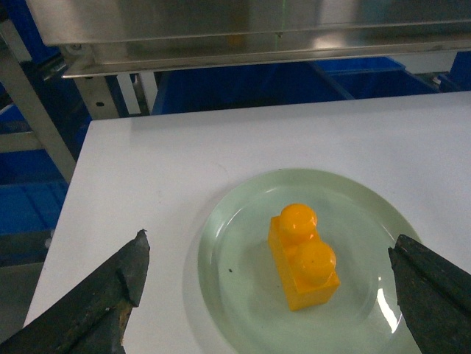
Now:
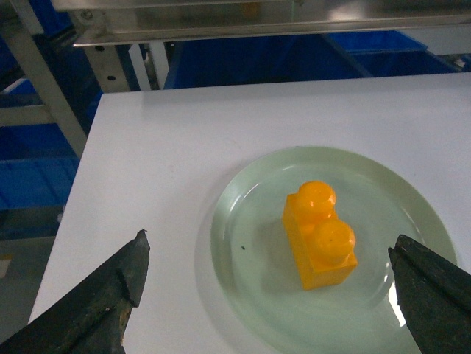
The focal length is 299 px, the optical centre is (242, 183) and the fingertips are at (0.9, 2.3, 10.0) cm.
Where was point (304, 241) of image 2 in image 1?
[288, 262]
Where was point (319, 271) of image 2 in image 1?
[303, 292]
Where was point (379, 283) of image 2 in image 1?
[363, 300]
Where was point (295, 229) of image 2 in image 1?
[279, 251]
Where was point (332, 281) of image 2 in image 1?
[316, 301]
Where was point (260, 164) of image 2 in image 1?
[245, 187]
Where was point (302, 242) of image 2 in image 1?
[286, 263]
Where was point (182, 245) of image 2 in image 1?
[170, 269]
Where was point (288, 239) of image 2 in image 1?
[274, 260]
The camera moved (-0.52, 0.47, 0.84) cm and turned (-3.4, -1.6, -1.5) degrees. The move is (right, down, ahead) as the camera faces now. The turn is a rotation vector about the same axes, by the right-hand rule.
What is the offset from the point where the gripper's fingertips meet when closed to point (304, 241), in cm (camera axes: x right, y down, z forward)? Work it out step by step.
Match in image 1: (288, 262)
Lens distortion: small, but the point shifts too little to triangulate reliably
Estimated depth ≈ 19.7 cm
Right of the camera = (x - centre x) * depth / focal length = (304 - 242) * 19.7 / 299 = 4.1 cm
Down from the camera = (y - centre y) * depth / focal length = (241 - 183) * 19.7 / 299 = 3.8 cm
Offset = (right, down, depth) - fingertips = (4.1, 3.8, 19.7) - (0.9, 2.3, 10.0) = (3.2, 1.5, 9.7) cm
If I closed now, would that point be between the fingertips? no
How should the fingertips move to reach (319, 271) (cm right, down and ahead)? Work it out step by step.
Match in image 1: (303, 292)
Lens distortion: small
Corrected for the turn = (303, 292) rotated by (3.4, 1.6, 1.5) degrees = (308, 275)
Parallax in x = 308 - 319 = -11 px
Pixels from centre = 308 - 242 = 66 px
Depth = (focal length * move right - pixels from centre * move ahead) / parallax = (299 * (-0.52) - 66 * 0.84) / (-11) = (-155.48 - 55.44) / (-11) = -210.92 / (-11) = 19.2 cm
Right of the camera = (x - centre x) * depth / focal length = (319 - 242) * 19.2 / 299 = 4.9 cm
Down from the camera = (y - centre y) * depth / focal length = (271 - 183) * 19.2 / 299 = 5.7 cm
Offset = (right, down, depth) - fingertips = (4.9, 5.7, 19.2) - (0.9, 2.3, 10.0) = (4.0, 3.4, 9.2) cm
If I closed now, would that point be between the fingertips? no
